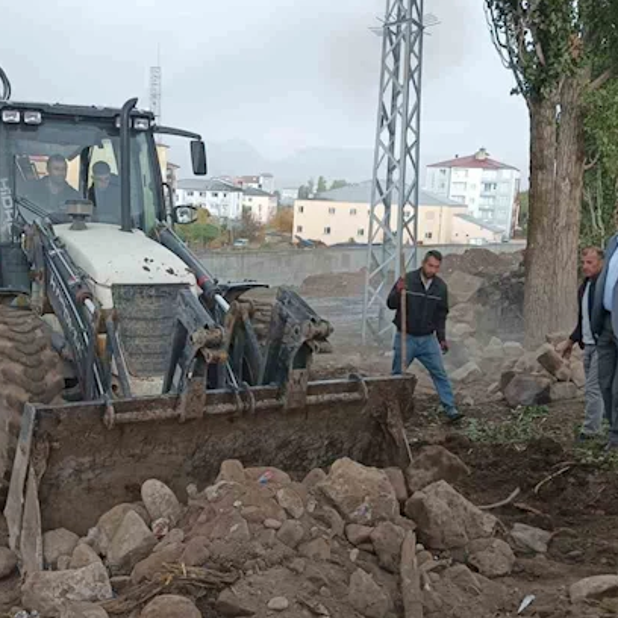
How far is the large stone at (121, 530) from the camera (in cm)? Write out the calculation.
Opposite edges: (121, 504), (121, 564)
True span ≈ 31.6 cm
Span in pixels = 564 - 504 = 60 px
Focal length ≈ 1010 px
Distance = focal length × true span / span in pixels = 1010 × 31.6 / 60 = 531.9 cm
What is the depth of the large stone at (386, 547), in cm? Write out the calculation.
Opposite edges: (389, 521), (389, 571)
True span ≈ 24.9 cm
Span in pixels = 571 - 521 = 50 px
Distance = focal length × true span / span in pixels = 1010 × 24.9 / 50 = 503.0 cm
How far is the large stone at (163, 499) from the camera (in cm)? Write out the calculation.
Opposite edges: (148, 479), (173, 524)
True span ≈ 28.0 cm
Span in pixels = √((173 - 148)² + (524 - 479)²) = 51 px
Distance = focal length × true span / span in pixels = 1010 × 28.0 / 51 = 554.5 cm
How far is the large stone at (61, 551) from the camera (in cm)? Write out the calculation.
Opposite edges: (61, 528), (61, 567)
True span ≈ 21.1 cm
Span in pixels = 567 - 528 = 39 px
Distance = focal length × true span / span in pixels = 1010 × 21.1 / 39 = 546.4 cm
